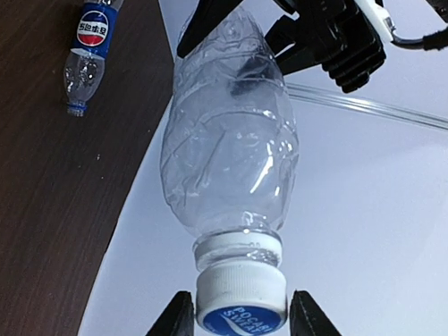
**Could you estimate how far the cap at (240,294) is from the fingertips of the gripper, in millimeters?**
15 mm.

